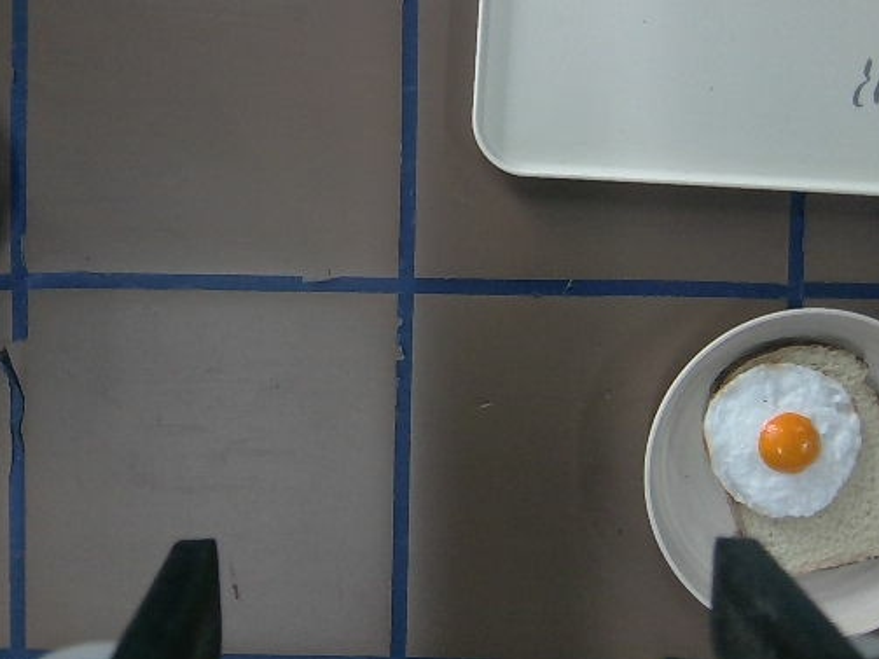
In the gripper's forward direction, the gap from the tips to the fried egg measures 30.7 cm.
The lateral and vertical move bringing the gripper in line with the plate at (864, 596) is 26.7 cm to the right and 17.7 cm down.
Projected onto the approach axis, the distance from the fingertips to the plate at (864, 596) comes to 31.1 cm.
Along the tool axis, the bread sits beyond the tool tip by 31.2 cm.
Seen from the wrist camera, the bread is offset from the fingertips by 26.7 cm to the right.
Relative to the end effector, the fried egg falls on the right.
